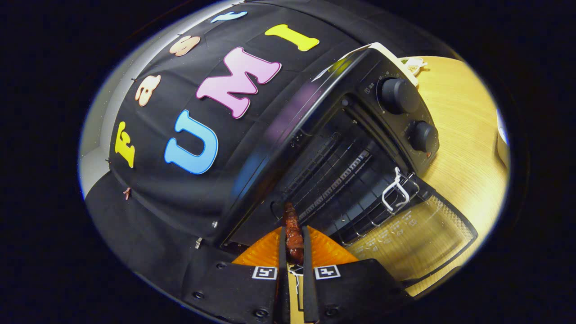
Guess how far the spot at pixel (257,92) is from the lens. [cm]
~56.3 centimeters
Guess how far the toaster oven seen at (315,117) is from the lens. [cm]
~9.3 centimeters
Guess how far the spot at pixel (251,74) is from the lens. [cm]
~51.9 centimeters
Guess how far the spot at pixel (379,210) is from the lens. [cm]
~16.4 centimeters
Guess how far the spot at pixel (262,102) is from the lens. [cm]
~58.7 centimeters
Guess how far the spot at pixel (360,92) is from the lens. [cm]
~8.2 centimeters
